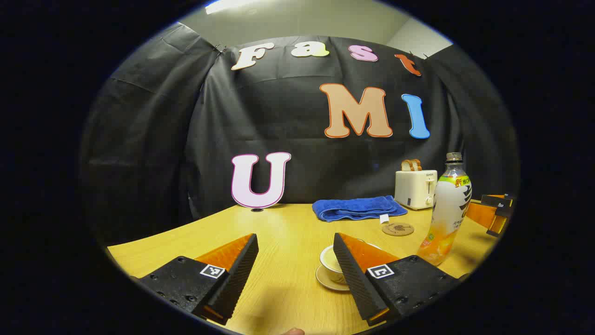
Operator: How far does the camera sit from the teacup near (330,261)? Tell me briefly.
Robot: 134 mm from the camera.
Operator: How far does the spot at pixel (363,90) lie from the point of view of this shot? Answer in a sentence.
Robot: The depth is 626 mm.
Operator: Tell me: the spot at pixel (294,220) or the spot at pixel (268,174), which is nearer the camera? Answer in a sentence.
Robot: It looks like the spot at pixel (294,220) is nearer.
